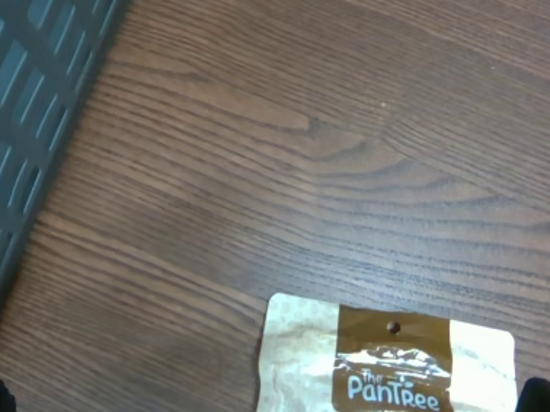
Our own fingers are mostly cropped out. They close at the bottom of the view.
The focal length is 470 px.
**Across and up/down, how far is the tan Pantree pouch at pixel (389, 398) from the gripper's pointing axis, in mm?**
78 millimeters to the right; 131 millimeters down

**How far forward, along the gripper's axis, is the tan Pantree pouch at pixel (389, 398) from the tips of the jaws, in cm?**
13.5 centimeters

